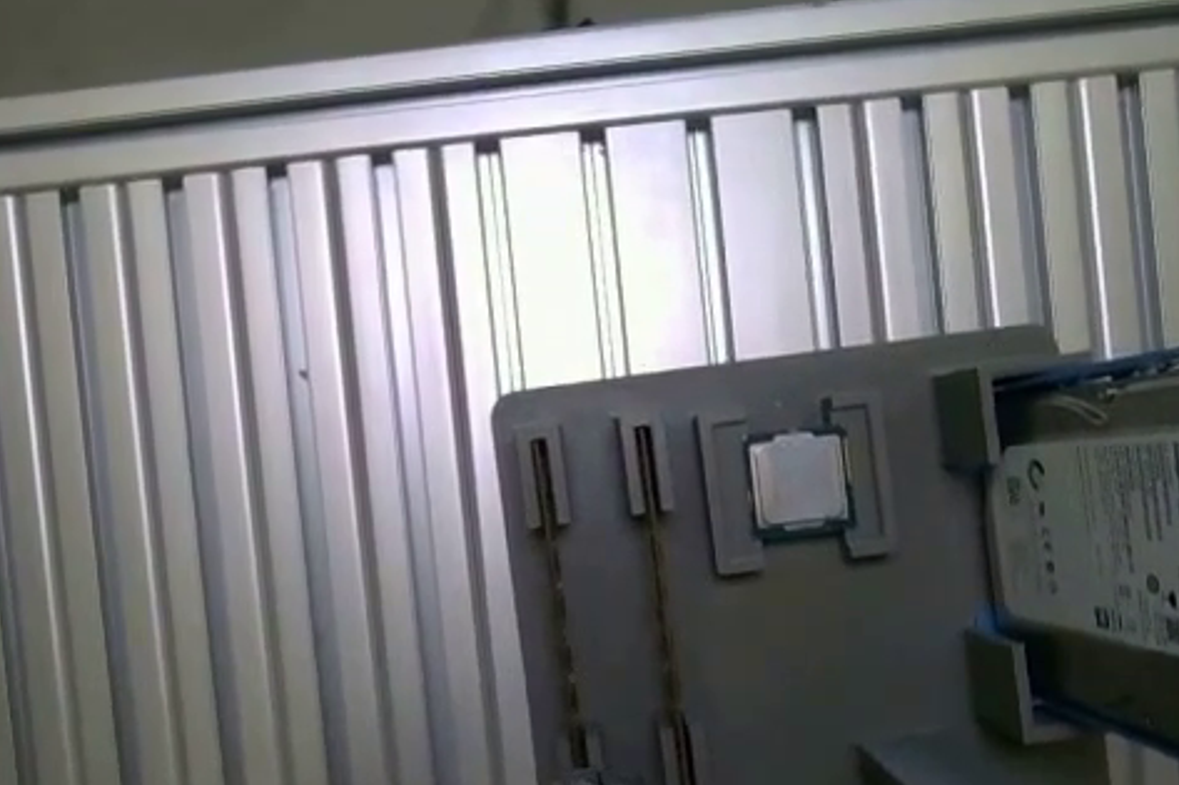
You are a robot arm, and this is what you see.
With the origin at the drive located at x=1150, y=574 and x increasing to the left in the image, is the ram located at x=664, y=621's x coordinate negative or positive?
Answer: Positive.
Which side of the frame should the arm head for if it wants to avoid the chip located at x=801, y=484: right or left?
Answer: Left.
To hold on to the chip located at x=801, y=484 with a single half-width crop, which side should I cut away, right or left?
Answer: Left.
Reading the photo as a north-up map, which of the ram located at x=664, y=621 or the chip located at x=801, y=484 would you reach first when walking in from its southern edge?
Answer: The ram.
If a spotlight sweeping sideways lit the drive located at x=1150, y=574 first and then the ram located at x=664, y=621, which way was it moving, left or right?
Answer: Left.
